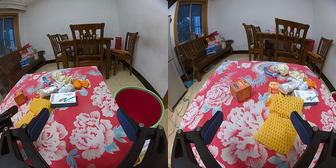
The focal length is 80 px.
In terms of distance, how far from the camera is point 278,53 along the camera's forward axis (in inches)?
38.71

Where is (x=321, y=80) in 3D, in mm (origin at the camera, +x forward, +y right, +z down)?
(1214, 1482, -92)

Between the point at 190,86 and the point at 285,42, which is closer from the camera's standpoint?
the point at 285,42

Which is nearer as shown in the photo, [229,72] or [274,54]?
[229,72]

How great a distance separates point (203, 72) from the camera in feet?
5.436

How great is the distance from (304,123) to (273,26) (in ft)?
8.263

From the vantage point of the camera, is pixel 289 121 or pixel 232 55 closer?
pixel 289 121

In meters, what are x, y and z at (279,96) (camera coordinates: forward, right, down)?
(0.200, 0.071, 0.032)

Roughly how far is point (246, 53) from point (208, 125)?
2.714 metres

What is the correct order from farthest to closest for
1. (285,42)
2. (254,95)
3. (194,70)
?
1. (194,70)
2. (285,42)
3. (254,95)

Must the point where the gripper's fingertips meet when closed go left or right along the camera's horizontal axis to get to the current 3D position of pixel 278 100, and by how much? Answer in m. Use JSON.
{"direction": "right", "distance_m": 0.058}

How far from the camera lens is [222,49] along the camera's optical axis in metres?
2.135

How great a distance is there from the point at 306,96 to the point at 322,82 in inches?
64.05

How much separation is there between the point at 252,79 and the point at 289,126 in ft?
0.742

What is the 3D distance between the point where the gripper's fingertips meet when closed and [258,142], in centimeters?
8.1

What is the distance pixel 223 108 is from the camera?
21.0 cm

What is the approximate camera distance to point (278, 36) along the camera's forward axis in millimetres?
814

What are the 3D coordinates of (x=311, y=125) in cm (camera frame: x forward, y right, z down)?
(14.5, 15.6, 10.8)

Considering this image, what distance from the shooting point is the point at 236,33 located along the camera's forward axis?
2.168 metres

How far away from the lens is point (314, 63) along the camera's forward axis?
153.0 cm

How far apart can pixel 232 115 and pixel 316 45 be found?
228.3 centimetres

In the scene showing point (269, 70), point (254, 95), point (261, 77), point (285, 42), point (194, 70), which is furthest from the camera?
point (194, 70)

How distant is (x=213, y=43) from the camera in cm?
190.1

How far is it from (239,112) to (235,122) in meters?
0.031

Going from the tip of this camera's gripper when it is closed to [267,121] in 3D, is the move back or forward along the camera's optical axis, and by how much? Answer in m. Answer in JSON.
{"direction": "forward", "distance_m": 0.032}

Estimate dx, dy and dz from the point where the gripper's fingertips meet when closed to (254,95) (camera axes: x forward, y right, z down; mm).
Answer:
(123, -1, -7)

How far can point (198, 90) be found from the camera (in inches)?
46.46
